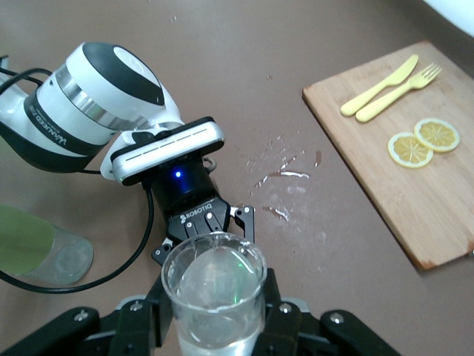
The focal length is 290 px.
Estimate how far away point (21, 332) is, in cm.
40.1
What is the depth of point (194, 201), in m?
0.311
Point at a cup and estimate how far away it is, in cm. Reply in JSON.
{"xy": [40, 251], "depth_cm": 34.9}
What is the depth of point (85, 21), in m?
0.760
